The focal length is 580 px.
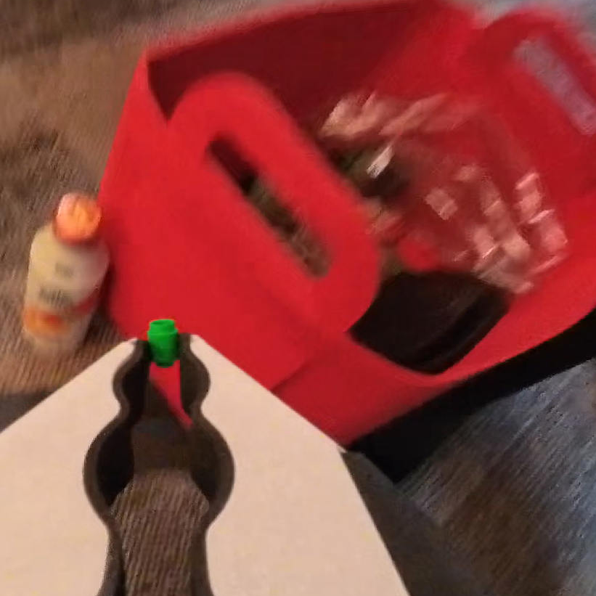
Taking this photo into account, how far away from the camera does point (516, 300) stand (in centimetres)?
69.4

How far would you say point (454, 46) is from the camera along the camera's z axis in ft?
2.249

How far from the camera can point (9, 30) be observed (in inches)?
29.26

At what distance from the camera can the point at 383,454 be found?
68.1cm

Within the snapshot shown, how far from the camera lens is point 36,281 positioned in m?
0.465

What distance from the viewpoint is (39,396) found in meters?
0.530
